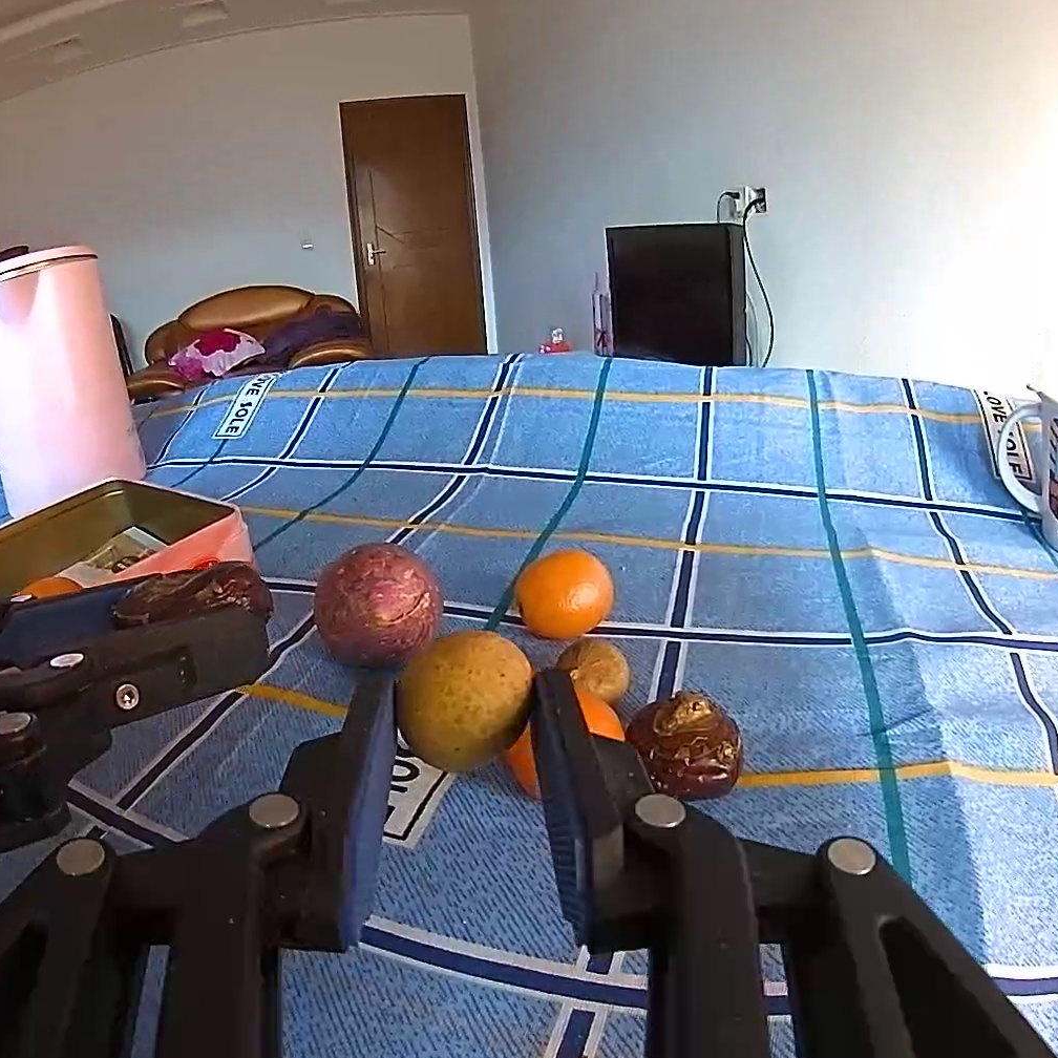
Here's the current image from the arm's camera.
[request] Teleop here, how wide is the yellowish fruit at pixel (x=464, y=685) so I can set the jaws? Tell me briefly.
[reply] Approximately 2.7 centimeters.
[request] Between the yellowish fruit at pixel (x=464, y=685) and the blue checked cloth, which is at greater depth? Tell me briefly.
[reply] The blue checked cloth, by depth.
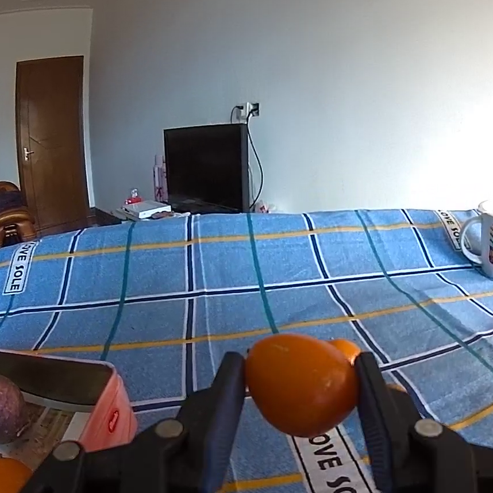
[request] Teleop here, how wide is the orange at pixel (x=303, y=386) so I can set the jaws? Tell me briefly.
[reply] Approximately 3.3 centimeters.
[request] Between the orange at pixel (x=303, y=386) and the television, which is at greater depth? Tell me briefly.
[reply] The television, by depth.
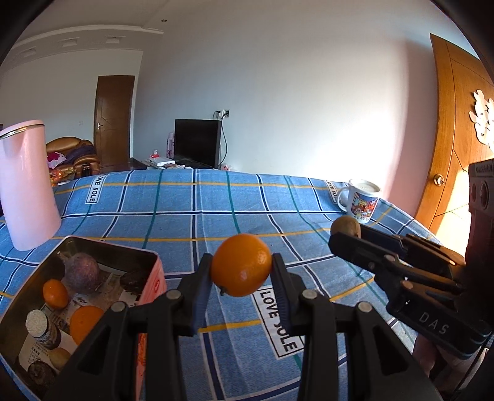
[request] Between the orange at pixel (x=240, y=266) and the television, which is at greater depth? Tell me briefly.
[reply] The television, by depth.
